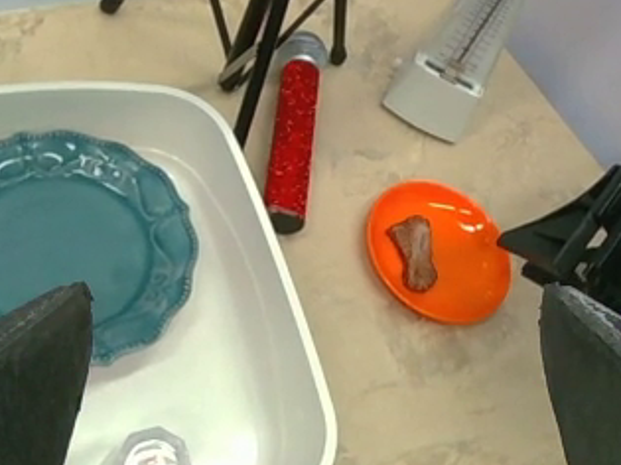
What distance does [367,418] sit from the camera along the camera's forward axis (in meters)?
0.634

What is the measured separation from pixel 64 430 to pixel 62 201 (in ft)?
1.652

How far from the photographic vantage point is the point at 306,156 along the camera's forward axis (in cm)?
71.2

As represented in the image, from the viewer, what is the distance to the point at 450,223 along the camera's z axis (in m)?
0.764

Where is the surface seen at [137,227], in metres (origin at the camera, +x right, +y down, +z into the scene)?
(-0.138, -0.005, 0.624)

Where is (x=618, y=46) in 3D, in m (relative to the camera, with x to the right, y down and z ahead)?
(0.356, -0.215, 0.854)

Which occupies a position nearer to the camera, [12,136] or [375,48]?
[12,136]

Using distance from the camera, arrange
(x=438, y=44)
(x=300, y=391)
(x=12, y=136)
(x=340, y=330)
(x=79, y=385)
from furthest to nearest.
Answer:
(x=438, y=44) > (x=340, y=330) > (x=12, y=136) > (x=300, y=391) > (x=79, y=385)

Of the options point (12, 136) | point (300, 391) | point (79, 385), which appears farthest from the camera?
point (12, 136)

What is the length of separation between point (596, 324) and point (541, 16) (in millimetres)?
896

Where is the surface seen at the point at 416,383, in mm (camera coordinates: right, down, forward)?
(92, 128, 666)

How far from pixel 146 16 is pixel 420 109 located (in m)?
0.299

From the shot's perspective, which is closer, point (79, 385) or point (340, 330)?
point (79, 385)

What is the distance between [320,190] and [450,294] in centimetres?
15.7

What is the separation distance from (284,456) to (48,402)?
1.506 ft

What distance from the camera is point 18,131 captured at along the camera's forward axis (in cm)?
61.5

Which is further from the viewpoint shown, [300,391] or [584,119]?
[584,119]

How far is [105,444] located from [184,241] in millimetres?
158

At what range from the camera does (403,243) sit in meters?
0.726

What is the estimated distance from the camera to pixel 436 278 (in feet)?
2.352

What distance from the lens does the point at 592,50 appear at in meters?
0.883

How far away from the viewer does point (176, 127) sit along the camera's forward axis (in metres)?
0.654

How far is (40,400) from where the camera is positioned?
0.127m
